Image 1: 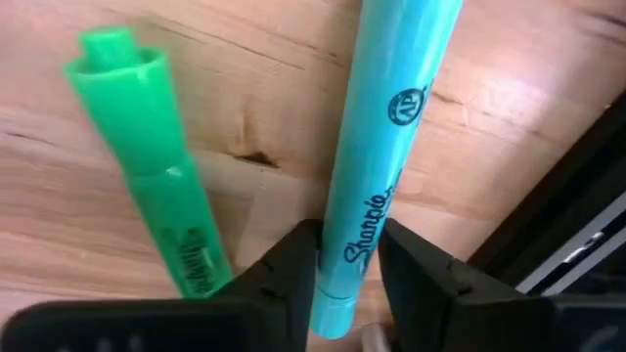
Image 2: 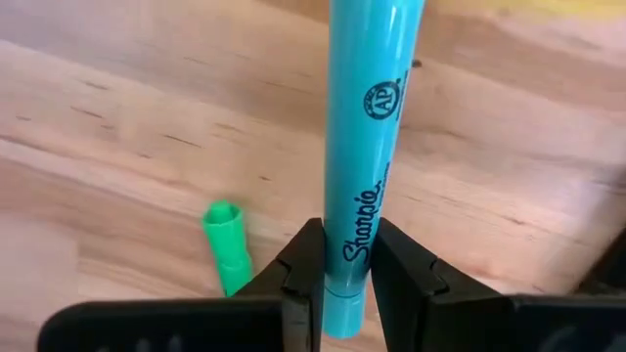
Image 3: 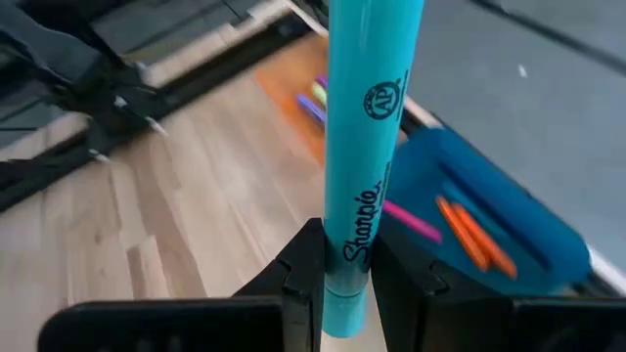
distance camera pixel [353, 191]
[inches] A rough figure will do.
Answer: 3 inches
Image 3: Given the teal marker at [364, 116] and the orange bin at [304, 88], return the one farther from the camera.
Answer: the orange bin
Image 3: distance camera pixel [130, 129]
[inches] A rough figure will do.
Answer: 22 inches
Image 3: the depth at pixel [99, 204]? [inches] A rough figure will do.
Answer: 20 inches
